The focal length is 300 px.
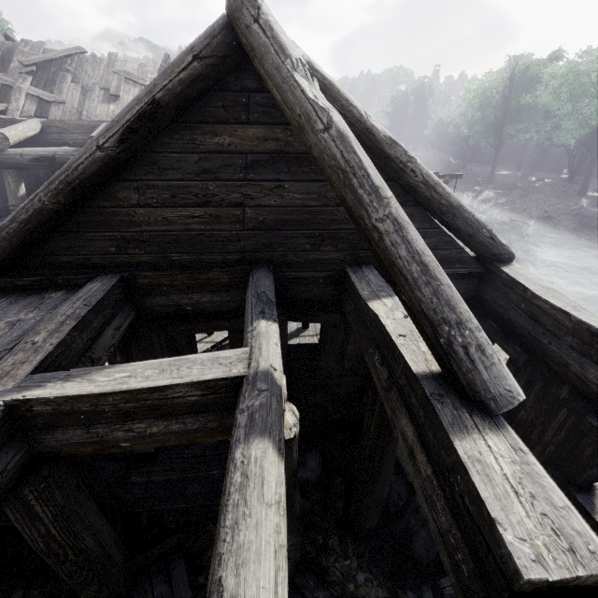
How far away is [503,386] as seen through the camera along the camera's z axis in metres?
2.24

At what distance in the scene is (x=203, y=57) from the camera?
342 cm

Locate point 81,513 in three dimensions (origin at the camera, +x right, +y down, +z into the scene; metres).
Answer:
(-2.38, 2.34, 3.27)

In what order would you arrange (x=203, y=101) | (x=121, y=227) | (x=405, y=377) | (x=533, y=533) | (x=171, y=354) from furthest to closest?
(x=171, y=354)
(x=121, y=227)
(x=203, y=101)
(x=405, y=377)
(x=533, y=533)

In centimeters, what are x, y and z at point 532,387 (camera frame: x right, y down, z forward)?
(359, 136, 461)

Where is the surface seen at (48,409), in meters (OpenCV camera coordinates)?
(-2.12, 0.94, 2.53)

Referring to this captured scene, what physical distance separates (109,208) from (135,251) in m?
0.68

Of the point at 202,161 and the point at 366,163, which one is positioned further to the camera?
the point at 202,161

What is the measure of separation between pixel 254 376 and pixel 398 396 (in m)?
1.47

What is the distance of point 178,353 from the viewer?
18.5 ft

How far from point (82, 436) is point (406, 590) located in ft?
19.8

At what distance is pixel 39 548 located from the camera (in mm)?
3090

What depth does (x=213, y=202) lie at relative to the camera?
4.38 m

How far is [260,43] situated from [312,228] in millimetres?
2303

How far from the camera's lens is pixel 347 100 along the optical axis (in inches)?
150

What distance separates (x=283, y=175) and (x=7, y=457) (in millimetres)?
4204

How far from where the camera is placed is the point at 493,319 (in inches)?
209

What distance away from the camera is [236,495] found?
1.72 metres

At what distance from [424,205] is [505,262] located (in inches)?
72.7

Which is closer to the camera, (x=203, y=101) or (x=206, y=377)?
(x=206, y=377)

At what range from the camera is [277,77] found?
115 inches

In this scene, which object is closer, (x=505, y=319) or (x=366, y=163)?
(x=366, y=163)

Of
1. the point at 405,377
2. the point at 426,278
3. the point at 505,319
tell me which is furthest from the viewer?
the point at 505,319
